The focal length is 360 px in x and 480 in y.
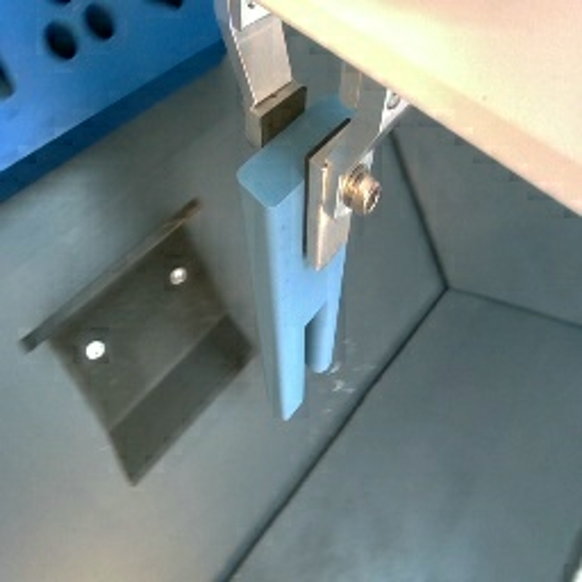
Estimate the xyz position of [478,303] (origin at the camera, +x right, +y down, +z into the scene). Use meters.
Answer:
(0.239, 0.012, 0.433)

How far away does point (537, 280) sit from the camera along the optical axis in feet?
1.35

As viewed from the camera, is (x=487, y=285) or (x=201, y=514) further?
(x=487, y=285)

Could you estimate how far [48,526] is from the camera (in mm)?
262

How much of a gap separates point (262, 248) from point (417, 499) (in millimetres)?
287

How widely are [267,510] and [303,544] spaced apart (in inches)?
1.64

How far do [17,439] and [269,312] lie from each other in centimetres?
21.6

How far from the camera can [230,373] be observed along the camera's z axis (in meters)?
0.29

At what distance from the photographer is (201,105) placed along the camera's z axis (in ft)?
1.03

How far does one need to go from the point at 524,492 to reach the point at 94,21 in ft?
1.54

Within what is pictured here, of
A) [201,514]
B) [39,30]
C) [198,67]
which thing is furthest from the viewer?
[201,514]

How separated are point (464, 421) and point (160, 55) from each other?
378mm

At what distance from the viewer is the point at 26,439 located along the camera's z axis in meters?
0.26

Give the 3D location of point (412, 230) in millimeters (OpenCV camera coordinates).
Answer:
(155, -55, 428)

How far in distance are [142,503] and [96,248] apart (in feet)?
0.53

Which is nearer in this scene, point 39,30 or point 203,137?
point 39,30

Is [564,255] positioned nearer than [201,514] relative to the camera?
No

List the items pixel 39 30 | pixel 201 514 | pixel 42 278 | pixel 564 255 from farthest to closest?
pixel 564 255 → pixel 201 514 → pixel 42 278 → pixel 39 30

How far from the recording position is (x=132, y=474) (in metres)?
0.26

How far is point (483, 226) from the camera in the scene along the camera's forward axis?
410 millimetres

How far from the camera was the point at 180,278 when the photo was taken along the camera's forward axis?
0.962 ft

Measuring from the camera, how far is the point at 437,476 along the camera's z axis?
346mm

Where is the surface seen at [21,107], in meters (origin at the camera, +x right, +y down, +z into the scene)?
(-0.160, -0.083, 0.213)
